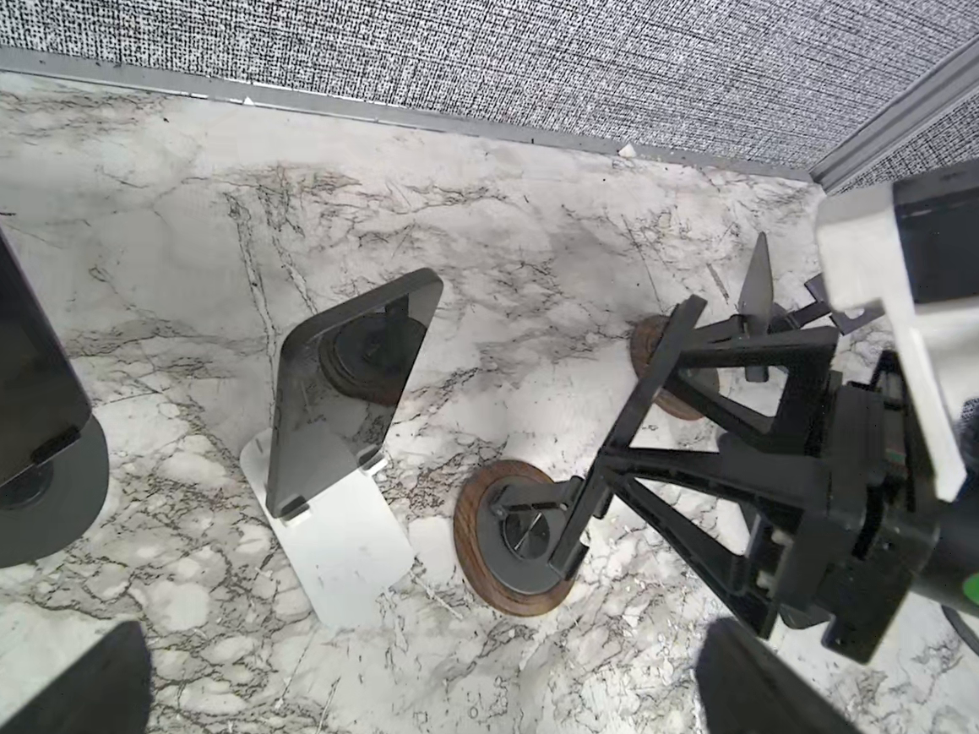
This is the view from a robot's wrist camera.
1. What sign is the dark round stand at (46, 504)'s horizontal offset from centre if leftward counts as positive, negative or positive?
positive
2. In an unaltered print of this photo, which half, right or left, should you tell a friend to check for the dark round stand at (46, 504)?
left
